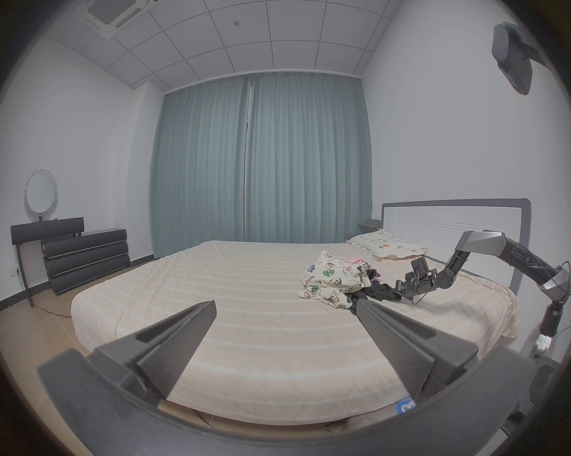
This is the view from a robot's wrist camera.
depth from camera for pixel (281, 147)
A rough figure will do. 1.9 m
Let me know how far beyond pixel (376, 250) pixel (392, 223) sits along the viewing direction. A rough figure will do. 0.3 m
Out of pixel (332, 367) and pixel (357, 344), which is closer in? Pixel (332, 367)
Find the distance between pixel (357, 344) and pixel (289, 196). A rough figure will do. 1.8 m
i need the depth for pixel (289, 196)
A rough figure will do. 1.9 m
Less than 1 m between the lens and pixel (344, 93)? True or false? False
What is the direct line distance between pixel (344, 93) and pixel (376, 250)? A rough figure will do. 2.3 m
